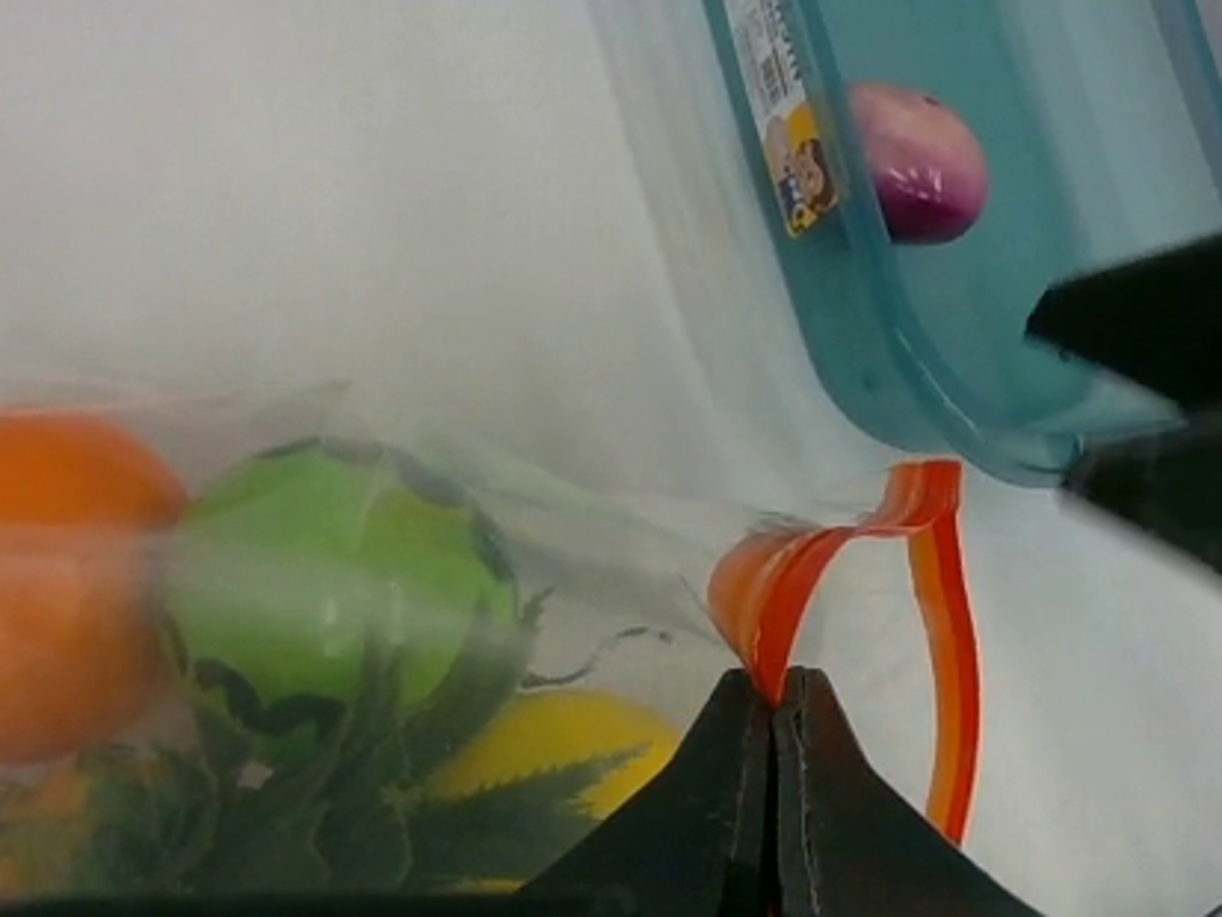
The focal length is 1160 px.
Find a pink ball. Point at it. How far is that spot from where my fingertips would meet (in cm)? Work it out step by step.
Where the fingertips would meet: at (773, 701), depth ≈ 14.9 cm
Pink ball: at (915, 158), depth ≈ 44.9 cm
Ahead = object depth − fingertip depth = 44.9 − 14.9 = 30.0 cm
Right of the fingertips ≈ 5.7 cm
Down from the fingertips ≈ -17.3 cm
Straight-line distance = √(ahead² + right² + down²) = √(30.0² + 5.7² + (-17.3)²) = 35.1 cm
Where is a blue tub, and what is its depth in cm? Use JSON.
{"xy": [1105, 167], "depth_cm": 61.8}
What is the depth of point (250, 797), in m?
0.276
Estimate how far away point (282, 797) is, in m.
0.279
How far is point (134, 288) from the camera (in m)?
0.344
